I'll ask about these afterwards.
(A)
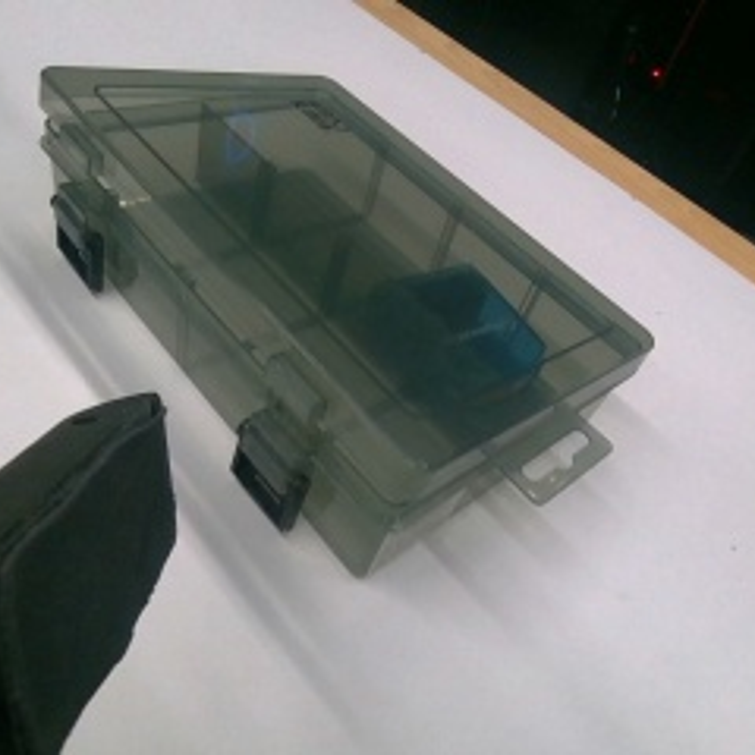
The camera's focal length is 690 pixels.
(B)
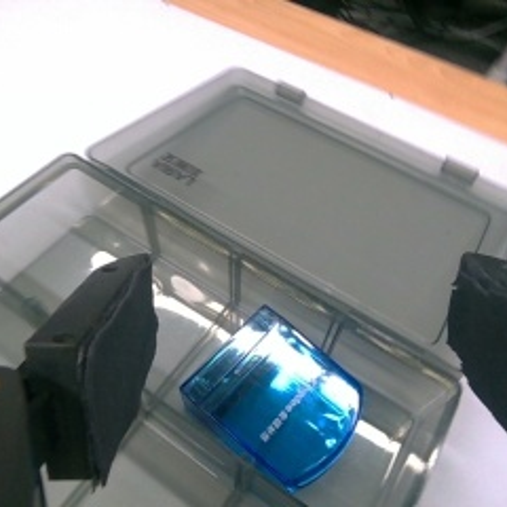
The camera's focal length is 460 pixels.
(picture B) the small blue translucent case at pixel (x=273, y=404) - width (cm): 5.8
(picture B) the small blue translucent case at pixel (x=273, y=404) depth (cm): 17.1
